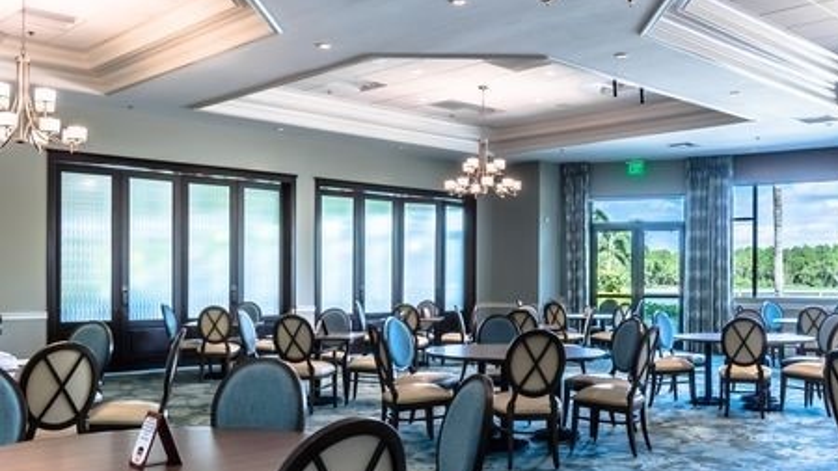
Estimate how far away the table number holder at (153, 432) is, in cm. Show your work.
Edges: (150, 411), (150, 463)
Real size ≈ 16.5 cm
Apparent size = 463 − 411 = 52 px
Focal length ≈ 790 px
Depth = focal length × real size / apparent size = 790 × 16.5 / 52 = 250.7 cm
